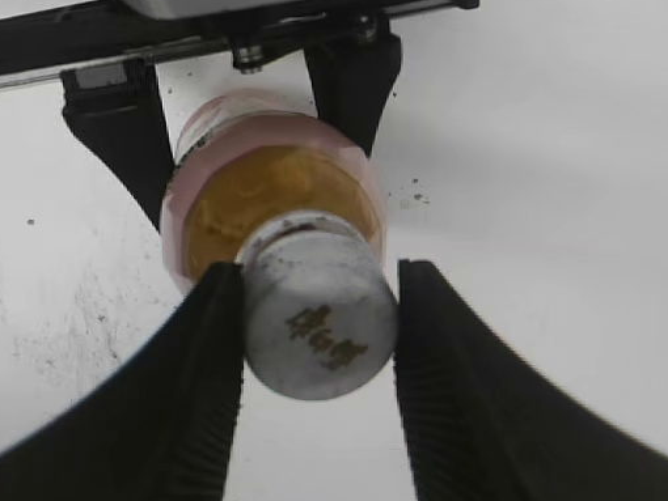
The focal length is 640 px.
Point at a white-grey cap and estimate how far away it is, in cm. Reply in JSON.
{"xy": [321, 310], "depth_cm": 10.4}
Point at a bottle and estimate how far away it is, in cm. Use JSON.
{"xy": [271, 192], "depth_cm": 14.6}
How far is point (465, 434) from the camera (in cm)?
7.1
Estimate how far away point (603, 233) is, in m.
0.381
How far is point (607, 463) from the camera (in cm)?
6.2
